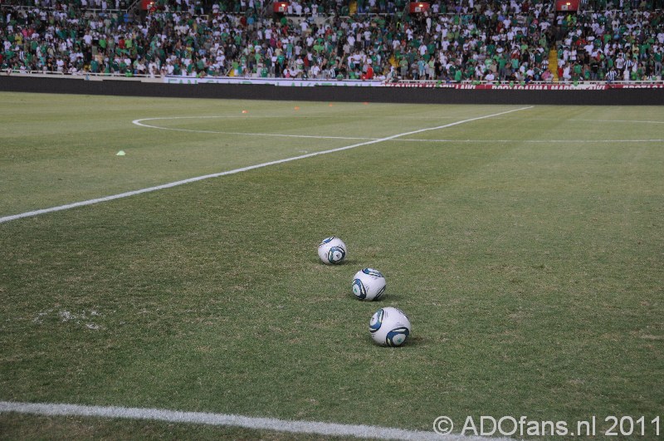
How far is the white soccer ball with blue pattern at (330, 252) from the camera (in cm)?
548.0
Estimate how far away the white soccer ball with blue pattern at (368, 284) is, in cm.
462.5
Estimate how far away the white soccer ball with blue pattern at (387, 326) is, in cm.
384.2
